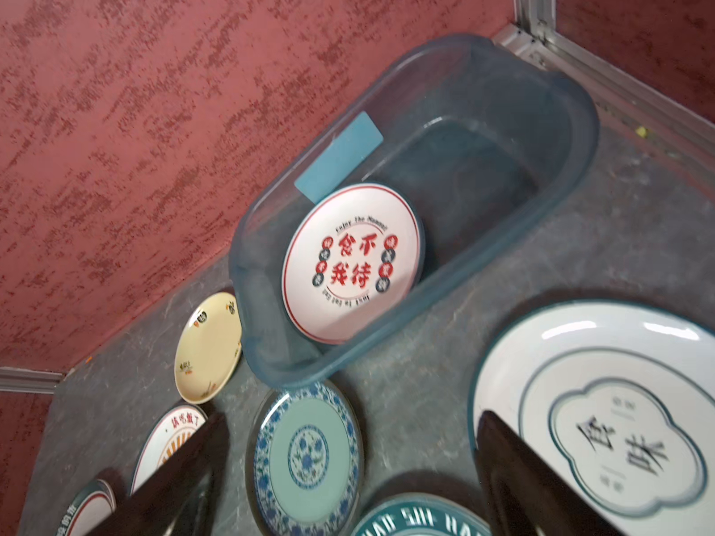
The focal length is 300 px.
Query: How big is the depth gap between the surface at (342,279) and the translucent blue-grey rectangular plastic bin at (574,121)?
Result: Roughly 0.149m
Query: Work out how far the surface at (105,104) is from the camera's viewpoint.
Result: Roughly 0.342m
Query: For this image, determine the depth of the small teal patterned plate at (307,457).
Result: Roughly 0.321m
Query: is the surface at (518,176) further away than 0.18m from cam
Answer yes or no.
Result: Yes
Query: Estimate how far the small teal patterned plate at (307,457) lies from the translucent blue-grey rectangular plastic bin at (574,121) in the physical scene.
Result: Roughly 0.370m
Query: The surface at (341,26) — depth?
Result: Roughly 0.362m
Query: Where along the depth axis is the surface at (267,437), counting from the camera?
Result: Roughly 0.350m
